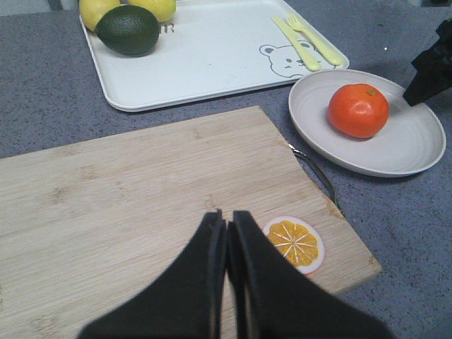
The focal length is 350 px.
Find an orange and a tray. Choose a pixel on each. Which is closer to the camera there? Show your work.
Orange: at (358, 107), depth ≈ 41.4 cm
Tray: at (220, 47), depth ≈ 55.5 cm
Depths: 41.4 < 55.5
Closer to the camera: orange
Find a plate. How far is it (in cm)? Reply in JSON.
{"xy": [410, 144], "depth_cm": 45.1}
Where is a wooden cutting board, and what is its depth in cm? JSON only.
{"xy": [99, 213], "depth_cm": 31.6}
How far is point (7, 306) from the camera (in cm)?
25.5
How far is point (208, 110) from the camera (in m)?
0.455
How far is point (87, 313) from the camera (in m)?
0.259
